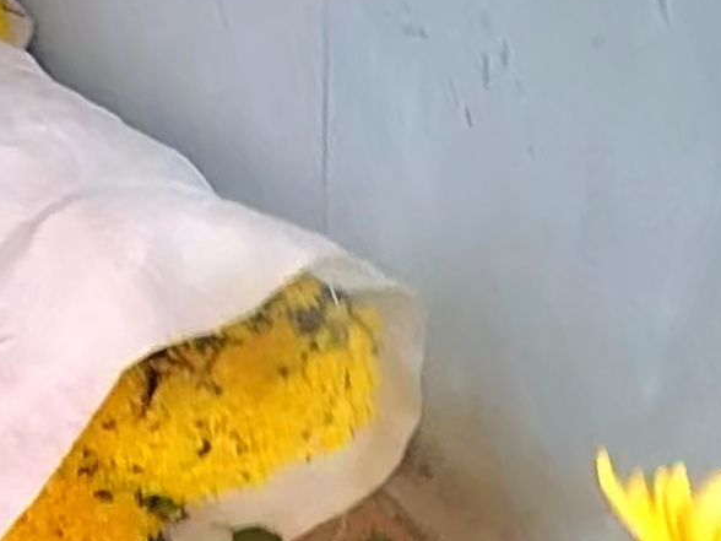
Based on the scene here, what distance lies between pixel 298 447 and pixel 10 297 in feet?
1.213

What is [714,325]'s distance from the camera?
82.0cm

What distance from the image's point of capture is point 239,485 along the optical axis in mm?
1023

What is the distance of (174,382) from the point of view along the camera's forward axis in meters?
0.927

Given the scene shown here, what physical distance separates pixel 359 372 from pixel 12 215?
1.300ft

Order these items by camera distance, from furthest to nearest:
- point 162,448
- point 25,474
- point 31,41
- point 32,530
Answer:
1. point 31,41
2. point 162,448
3. point 32,530
4. point 25,474

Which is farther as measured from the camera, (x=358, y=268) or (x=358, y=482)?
(x=358, y=482)

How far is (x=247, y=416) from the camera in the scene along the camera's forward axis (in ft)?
3.314

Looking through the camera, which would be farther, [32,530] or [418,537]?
[418,537]

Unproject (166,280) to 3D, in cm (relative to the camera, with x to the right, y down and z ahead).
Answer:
(-15.6, 0.8, 77.2)

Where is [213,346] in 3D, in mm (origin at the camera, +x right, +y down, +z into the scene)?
(-143, 74, 938)

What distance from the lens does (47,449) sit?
2.452 ft

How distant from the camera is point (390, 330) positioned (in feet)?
3.361

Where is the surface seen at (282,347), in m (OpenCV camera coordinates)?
(-0.081, 0.080, 1.004)

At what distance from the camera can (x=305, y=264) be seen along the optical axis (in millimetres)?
813

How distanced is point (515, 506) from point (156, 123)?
3.279 feet

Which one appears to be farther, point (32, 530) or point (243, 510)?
point (243, 510)

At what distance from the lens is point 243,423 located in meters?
1.008

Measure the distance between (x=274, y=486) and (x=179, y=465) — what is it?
0.106 metres

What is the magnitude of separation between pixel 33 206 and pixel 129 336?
0.272m

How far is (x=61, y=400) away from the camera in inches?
29.67

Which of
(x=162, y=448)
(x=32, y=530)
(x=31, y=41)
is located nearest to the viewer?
(x=32, y=530)

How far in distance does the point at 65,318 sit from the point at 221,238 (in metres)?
0.144
